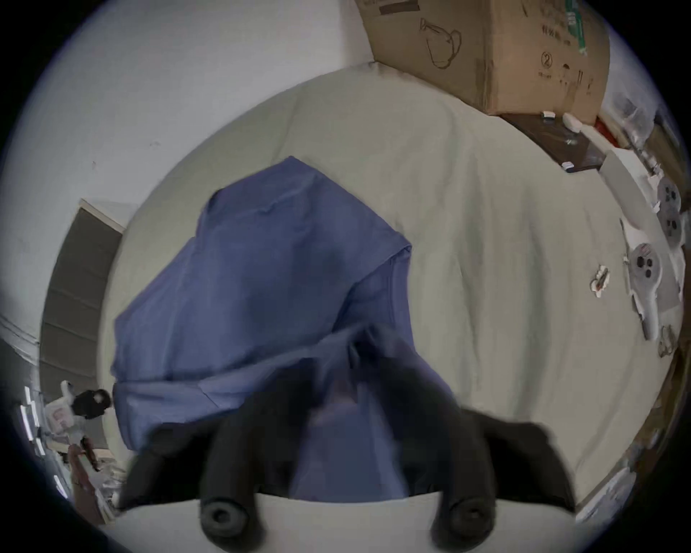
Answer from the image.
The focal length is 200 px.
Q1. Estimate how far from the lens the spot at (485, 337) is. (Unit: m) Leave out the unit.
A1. 0.132

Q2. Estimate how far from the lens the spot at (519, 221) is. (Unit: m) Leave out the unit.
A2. 0.154

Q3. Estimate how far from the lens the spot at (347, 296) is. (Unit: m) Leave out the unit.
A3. 0.167

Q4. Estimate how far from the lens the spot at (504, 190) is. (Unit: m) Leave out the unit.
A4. 0.170

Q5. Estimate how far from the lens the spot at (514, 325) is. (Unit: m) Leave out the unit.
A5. 0.127

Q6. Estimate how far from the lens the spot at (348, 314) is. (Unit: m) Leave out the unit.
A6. 0.161

